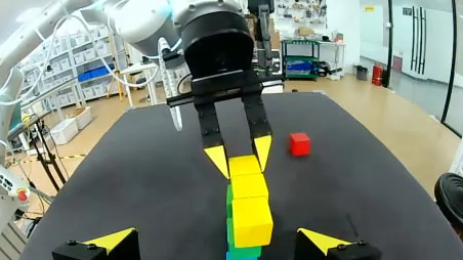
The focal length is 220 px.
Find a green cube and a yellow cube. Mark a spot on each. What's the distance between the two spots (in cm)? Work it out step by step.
Green cube: pixel (237, 253), depth ≈ 18.6 cm
Yellow cube: pixel (251, 212), depth ≈ 16.6 cm
Gap across the image ≈ 4.7 cm
Depth gap = 18.6 - 16.6 = 2.0 cm
Total distance = sqrt(gap across the image^2 + depth gap^2) = sqrt(4.7^2 + 2.0^2) = 5.1 cm
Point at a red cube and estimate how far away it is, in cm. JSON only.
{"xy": [298, 142], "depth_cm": 36.8}
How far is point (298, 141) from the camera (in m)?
0.368
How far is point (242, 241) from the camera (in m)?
0.163
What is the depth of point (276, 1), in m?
3.357
